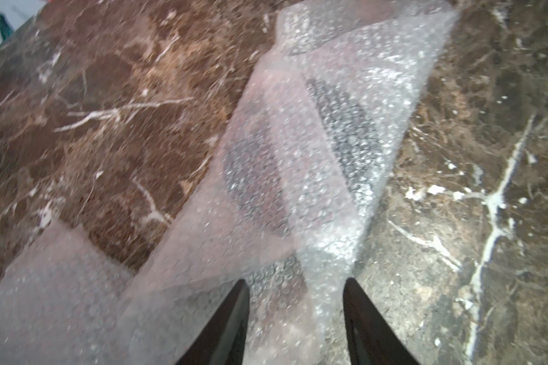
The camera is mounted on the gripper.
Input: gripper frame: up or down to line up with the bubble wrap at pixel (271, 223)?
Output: down
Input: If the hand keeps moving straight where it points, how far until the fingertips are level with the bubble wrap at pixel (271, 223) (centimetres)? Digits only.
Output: 10.3
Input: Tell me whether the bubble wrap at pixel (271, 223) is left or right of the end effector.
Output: left
